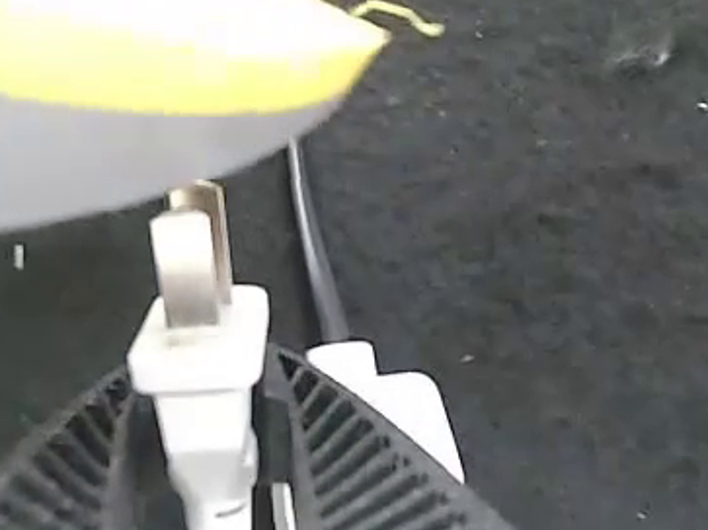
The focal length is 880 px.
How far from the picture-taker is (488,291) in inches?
6.76

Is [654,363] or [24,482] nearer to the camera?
[24,482]

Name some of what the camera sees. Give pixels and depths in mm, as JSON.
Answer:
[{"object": "plug", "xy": [196, 466], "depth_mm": 110}]

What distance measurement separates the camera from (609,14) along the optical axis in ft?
0.633

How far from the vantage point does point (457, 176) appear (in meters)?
0.177

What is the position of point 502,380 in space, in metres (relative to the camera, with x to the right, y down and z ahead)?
(0.027, 0.022, 0.168)

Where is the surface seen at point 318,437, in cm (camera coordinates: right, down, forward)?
(-0.4, 2.1, 11.0)

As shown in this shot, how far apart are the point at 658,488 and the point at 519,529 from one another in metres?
0.028

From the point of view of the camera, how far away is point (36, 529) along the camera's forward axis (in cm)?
8.9

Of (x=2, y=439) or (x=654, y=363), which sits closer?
(x=2, y=439)

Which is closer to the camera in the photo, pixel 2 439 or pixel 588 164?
pixel 2 439

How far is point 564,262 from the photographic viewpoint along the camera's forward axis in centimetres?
17.6

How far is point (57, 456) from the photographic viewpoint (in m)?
0.099

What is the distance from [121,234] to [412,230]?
0.055 meters

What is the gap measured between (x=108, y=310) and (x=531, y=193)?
85 millimetres

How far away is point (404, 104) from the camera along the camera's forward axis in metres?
0.178

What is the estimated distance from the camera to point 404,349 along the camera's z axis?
6.52 inches

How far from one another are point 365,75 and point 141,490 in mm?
102
